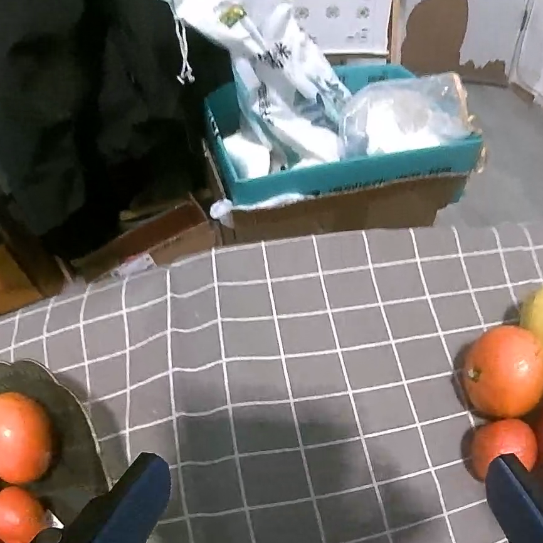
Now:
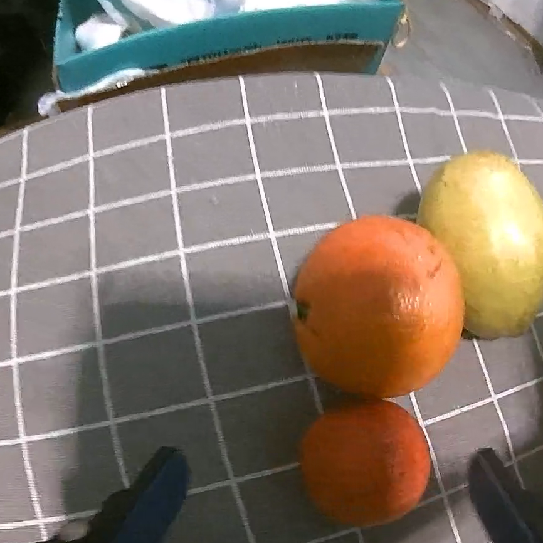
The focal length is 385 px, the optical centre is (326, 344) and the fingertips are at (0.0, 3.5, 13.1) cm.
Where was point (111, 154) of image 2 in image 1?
[334, 274]
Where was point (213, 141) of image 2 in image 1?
[399, 272]
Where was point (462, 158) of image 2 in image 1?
out of view
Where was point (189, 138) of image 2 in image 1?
[383, 269]
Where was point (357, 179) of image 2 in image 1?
[482, 298]
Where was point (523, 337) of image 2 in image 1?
out of view
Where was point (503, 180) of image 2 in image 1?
out of view
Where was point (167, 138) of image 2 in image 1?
[370, 268]
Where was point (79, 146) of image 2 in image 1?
[309, 265]
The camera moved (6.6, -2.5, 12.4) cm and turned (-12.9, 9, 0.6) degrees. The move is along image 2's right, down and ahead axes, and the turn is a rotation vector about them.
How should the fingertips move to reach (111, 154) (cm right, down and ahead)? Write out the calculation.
Match in image 1: (334, 274)
Lens distortion: too large to triangulate
Depth ≈ 15.0 cm
Right of the camera ≈ -10.5 cm
Down from the camera ≈ -9.3 cm
Offset = (right, down, depth) - fingertips = (-10.5, -9.3, 15.0) - (0.0, 3.5, 13.1) = (-10.5, -12.8, 1.9) cm
Between the fingers? no
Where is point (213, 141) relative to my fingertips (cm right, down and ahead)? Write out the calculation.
Match in image 1: (399, 272)
Lens distortion: too large to triangulate
Depth ≈ 16.3 cm
Right of the camera ≈ -5.5 cm
Down from the camera ≈ -9.9 cm
Offset = (right, down, depth) - fingertips = (-5.5, -9.9, 16.3) - (0.0, 3.5, 13.1) = (-5.5, -13.4, 3.2) cm
Between the fingers? no
